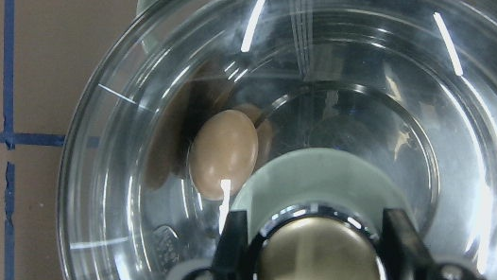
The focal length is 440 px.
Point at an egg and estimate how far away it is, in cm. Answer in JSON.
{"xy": [221, 160], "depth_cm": 27.4}
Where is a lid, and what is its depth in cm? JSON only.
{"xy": [368, 56], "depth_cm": 26.1}
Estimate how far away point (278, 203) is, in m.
0.150
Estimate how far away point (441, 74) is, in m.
0.246
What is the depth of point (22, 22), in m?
0.383
